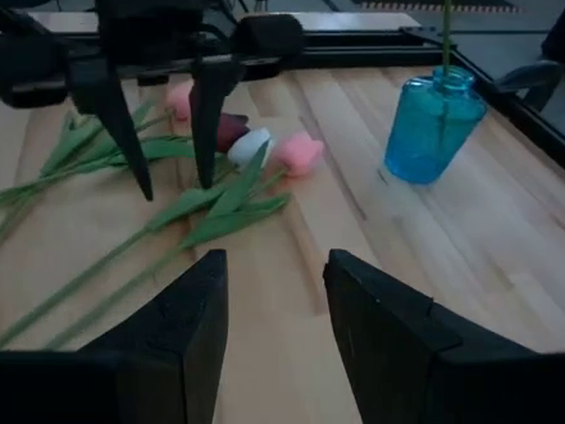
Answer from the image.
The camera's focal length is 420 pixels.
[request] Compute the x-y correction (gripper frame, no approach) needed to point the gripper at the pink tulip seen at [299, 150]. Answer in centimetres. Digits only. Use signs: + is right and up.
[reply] (3.9, -3.5)
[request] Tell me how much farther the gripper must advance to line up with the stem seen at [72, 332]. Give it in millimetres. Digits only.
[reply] 112
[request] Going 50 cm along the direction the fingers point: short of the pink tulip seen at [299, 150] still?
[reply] no
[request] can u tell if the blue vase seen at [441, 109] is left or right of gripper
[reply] right
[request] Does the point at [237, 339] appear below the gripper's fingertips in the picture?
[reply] yes
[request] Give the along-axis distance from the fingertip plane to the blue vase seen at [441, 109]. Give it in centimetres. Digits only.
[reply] 25.0
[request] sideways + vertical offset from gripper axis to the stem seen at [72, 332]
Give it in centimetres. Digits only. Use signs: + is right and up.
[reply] (-11.5, -11.2)
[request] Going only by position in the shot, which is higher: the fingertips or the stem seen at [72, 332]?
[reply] the fingertips
